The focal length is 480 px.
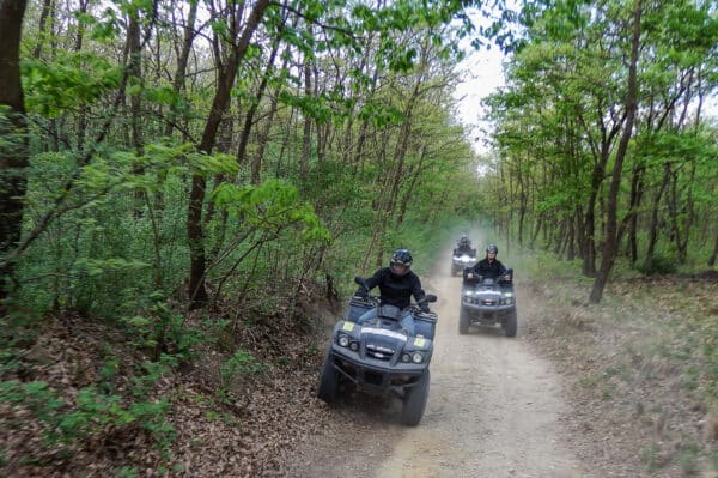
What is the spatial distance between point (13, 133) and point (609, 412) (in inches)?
310

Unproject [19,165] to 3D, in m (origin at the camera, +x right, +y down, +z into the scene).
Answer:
(-2.82, -0.61, 3.96)

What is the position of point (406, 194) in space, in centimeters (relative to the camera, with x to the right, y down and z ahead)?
(229, -215, 2312)

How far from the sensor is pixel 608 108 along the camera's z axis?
15.3 metres

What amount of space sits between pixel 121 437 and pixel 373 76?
12119mm

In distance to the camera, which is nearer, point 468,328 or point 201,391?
point 201,391

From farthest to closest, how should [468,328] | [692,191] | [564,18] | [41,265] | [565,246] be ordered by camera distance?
[565,246] → [692,191] → [468,328] → [564,18] → [41,265]

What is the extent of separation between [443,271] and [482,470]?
23412mm

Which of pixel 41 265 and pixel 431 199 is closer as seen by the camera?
pixel 41 265

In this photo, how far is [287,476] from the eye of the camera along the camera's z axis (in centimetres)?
507

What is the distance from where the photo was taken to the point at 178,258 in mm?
6961

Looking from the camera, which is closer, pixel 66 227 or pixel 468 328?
pixel 66 227

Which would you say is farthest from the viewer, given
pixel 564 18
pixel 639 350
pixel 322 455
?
pixel 639 350

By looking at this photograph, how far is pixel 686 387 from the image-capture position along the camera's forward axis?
6547 mm

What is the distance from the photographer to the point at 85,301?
18.1 feet

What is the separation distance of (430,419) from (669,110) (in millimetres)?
15149

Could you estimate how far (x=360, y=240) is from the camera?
40.7ft

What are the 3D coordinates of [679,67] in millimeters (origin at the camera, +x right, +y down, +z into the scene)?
(8688, -4645, 12945)

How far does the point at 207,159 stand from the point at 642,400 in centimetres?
671

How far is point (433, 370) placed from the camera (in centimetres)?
957

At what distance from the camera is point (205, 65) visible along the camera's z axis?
19.3 m

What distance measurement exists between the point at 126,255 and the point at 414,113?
12991 mm

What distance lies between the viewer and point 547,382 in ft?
29.2
